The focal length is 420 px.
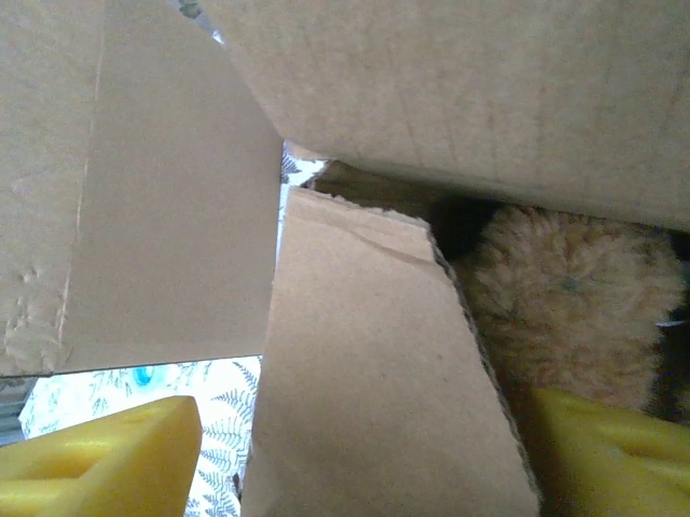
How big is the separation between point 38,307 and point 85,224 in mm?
47

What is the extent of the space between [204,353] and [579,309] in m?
0.255

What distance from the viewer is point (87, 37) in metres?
0.225

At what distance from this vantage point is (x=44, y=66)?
20.7 centimetres

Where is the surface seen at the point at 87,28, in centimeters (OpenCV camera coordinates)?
(-14.1, -12.5, 22.5)

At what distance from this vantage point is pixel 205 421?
14.78 inches

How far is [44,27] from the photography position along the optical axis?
20.9 centimetres

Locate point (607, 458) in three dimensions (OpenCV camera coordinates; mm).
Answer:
(39, 30, 63)

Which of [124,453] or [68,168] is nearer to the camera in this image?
[124,453]

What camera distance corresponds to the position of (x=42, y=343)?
0.662 ft

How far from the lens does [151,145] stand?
254 millimetres

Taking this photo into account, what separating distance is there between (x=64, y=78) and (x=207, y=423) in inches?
11.39

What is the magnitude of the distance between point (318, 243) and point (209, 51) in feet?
0.894

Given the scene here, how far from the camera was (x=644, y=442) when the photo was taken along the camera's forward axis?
70 millimetres

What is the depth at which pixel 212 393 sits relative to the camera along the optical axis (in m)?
0.375

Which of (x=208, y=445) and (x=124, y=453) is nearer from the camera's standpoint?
(x=124, y=453)

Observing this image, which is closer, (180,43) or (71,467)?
(71,467)

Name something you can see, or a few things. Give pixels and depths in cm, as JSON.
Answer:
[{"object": "fuzzy toy", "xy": [571, 292], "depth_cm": 8.9}]
